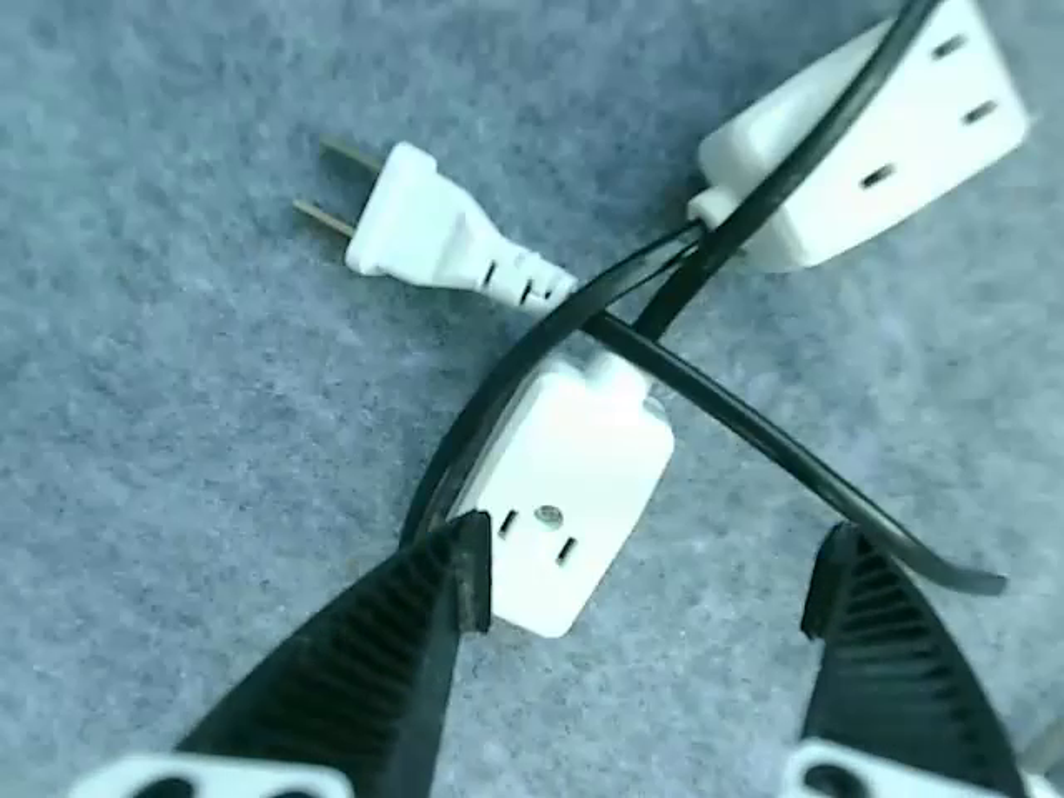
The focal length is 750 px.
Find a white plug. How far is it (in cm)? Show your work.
Position in the image: (571, 466)
Endpoints: (485, 447), (631, 526)
Span in pixels = sqrt((631 - 485)^2 + (526 - 447)^2) = 166 px
True span ≈ 3.1 cm
Distance = focal length * true span / span in pixels = 750 * 3.1 / 166 = 14.0 cm
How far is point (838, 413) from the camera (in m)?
0.158
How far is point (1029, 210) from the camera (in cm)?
15.1
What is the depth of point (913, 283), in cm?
15.3
